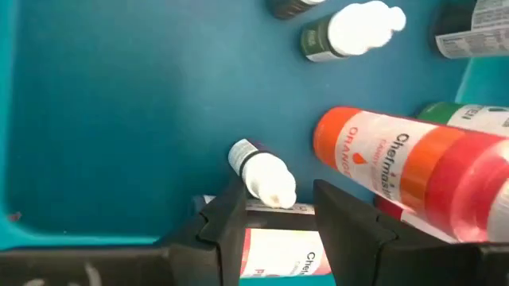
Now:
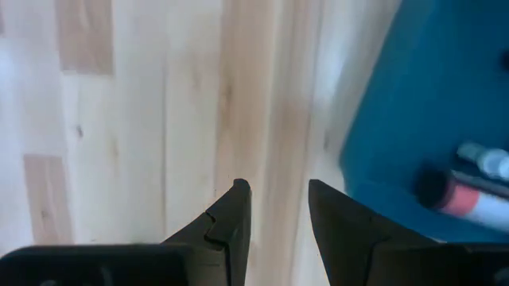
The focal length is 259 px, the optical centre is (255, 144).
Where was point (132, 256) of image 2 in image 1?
on the gripper
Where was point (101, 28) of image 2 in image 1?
out of view
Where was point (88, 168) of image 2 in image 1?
out of view
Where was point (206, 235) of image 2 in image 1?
on the gripper
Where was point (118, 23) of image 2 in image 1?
out of view
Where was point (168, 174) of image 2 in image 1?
out of view
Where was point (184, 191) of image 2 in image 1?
out of view
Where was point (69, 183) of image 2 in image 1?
out of view
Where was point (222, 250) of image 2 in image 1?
on the gripper
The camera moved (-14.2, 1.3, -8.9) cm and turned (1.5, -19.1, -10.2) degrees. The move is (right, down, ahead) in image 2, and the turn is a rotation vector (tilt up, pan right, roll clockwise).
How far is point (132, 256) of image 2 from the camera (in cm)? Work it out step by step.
Match in image 1: it moves with the camera, so can't triangulate
Estimated depth ≈ 3.5 cm
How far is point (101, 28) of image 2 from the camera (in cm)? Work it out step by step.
Match in image 1: out of view, so can't triangulate
Estimated depth ≈ 20.5 cm
